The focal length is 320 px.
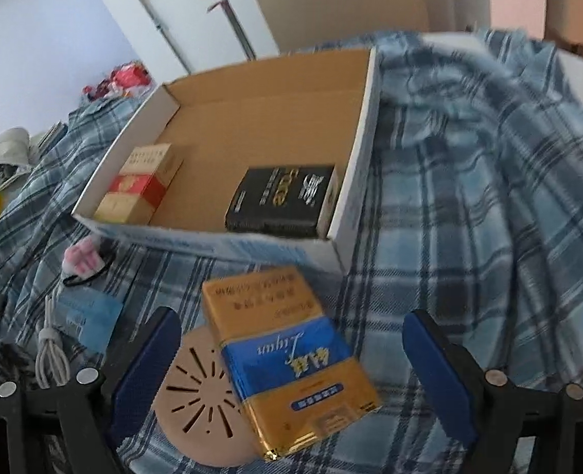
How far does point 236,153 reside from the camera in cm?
26.0

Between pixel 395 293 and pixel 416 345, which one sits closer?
pixel 416 345

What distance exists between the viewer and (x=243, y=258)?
0.193 meters

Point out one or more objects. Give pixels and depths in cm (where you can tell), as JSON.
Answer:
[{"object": "pink hair tie", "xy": [84, 260]}, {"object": "black box", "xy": [285, 198], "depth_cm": 18.8}, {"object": "beige round disc", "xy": [197, 412], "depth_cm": 14.1}, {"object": "blue plaid cloth", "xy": [496, 191], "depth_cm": 15.3}]

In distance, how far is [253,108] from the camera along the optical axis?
0.289 metres

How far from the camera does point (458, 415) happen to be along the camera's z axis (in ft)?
0.215

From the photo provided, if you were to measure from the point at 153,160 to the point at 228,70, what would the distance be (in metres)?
0.120

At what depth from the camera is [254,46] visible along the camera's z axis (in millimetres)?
1413

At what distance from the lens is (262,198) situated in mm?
195

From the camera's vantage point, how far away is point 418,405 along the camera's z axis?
12.6 cm

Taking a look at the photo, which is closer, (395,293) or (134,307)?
(395,293)

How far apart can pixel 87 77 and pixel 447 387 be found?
3414 millimetres

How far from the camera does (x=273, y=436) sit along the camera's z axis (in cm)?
10.1

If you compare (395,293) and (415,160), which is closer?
(395,293)

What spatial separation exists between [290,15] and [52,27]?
2.693m

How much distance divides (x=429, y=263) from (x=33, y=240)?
402 mm

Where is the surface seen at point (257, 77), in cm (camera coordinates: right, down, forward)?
(-3.4, -15.7, 28.5)

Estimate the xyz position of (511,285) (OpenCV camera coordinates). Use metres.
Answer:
(0.107, 0.024, 0.125)
